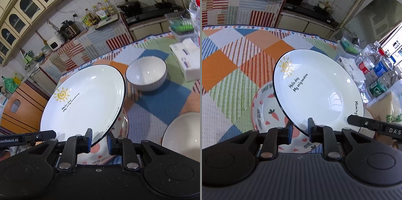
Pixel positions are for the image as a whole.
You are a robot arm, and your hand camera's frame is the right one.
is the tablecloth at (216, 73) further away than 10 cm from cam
yes

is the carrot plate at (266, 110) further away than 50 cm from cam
no

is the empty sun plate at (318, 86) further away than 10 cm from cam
yes

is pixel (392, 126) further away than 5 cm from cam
yes

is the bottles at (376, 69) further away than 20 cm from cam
yes

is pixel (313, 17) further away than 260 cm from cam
no

